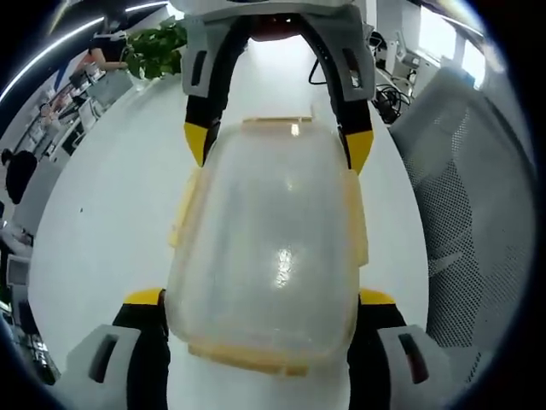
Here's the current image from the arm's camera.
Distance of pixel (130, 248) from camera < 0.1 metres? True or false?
false
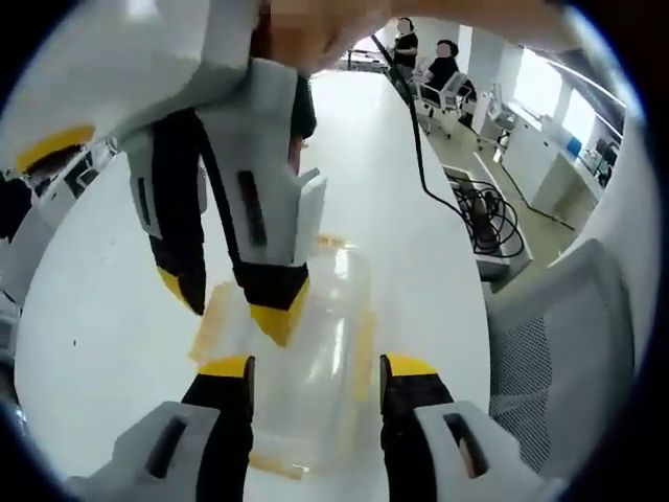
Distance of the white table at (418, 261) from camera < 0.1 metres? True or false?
false
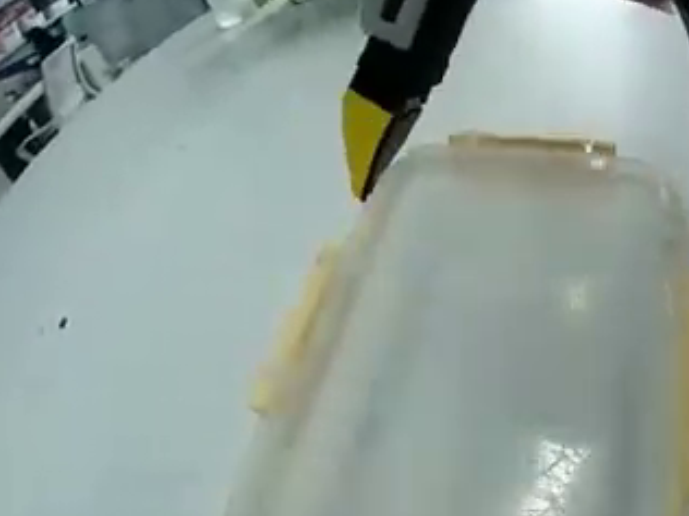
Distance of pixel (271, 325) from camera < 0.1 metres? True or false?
false
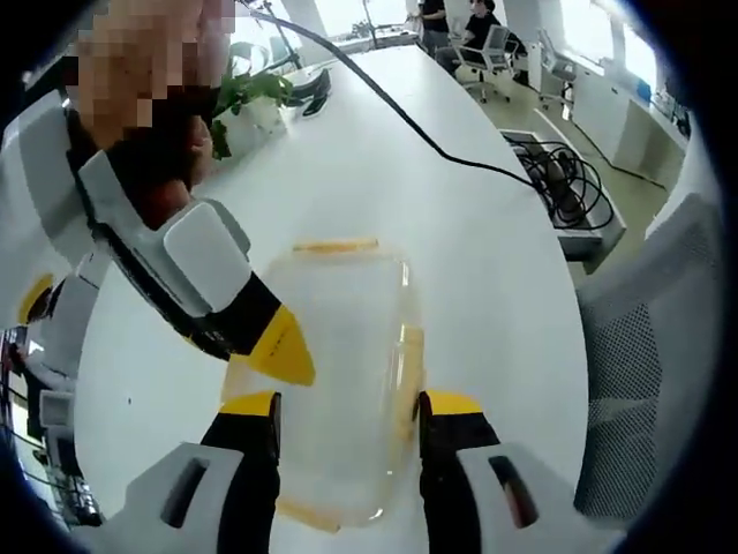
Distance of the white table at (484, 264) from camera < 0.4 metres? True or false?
true
